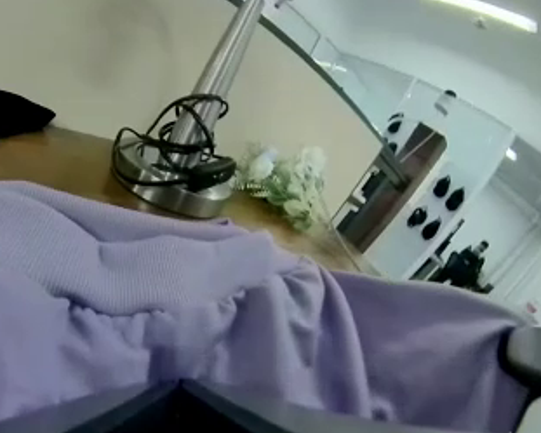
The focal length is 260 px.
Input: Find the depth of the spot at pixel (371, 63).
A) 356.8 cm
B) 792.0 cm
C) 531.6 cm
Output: A
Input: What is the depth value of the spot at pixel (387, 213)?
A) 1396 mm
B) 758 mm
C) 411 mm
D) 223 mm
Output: A
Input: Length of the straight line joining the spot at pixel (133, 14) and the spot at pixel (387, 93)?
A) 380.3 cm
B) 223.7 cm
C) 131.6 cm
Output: A
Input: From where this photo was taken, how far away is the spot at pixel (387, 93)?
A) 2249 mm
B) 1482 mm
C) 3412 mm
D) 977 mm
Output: C
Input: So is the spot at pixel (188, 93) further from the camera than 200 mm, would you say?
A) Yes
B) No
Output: A
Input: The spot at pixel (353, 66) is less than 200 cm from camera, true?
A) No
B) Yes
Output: A
